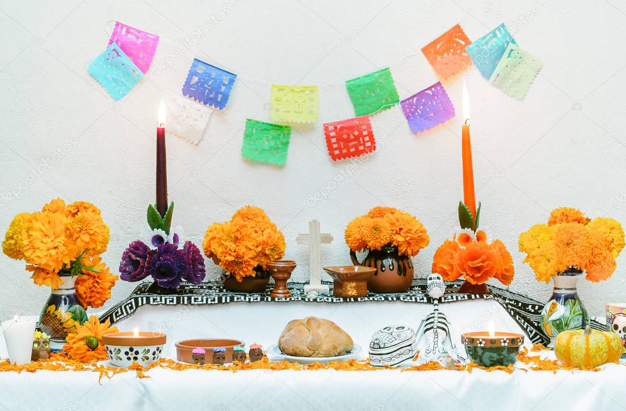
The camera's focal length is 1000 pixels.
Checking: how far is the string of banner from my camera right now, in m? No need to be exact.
2.3
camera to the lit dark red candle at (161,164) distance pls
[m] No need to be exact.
2.1
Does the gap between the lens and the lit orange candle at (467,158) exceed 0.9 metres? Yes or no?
yes
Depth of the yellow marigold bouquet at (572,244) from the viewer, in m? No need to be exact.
1.9
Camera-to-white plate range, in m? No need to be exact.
1.8
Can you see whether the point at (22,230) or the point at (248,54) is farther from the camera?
point at (248,54)
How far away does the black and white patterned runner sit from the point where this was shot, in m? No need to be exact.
2.1
